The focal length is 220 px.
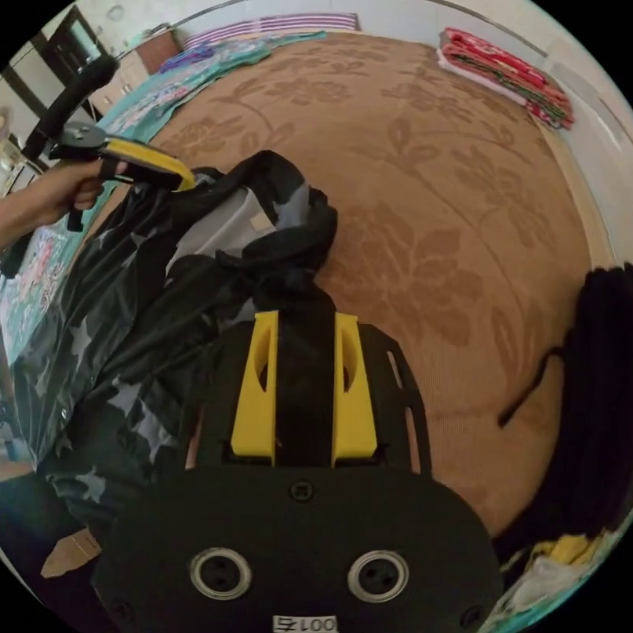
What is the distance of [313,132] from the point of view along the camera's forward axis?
34.5 cm

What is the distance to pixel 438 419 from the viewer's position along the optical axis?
220 mm

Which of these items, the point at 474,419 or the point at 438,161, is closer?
the point at 474,419

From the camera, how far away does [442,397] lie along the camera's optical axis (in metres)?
0.23

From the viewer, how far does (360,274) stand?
0.855 ft

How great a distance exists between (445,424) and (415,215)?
0.28 meters

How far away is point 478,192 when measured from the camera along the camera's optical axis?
0.29 metres

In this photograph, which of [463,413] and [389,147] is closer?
[463,413]

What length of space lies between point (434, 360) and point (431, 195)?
0.25m

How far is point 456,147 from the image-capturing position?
32.2 centimetres

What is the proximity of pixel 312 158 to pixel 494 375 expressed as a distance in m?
0.42

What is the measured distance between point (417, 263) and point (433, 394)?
0.524ft

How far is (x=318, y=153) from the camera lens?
1.060 ft

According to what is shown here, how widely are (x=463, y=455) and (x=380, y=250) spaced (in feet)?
0.91

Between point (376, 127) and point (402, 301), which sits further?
point (376, 127)

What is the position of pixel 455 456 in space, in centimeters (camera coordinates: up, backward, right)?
(-16.6, -20.6, 17.2)

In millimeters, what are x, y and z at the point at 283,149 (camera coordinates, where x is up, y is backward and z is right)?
(305, -334, -55)

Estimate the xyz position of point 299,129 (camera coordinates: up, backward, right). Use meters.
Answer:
(0.374, -0.351, -0.027)

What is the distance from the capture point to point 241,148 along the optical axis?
34.9 centimetres

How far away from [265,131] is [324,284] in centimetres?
38.1

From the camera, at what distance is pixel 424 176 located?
0.30 meters
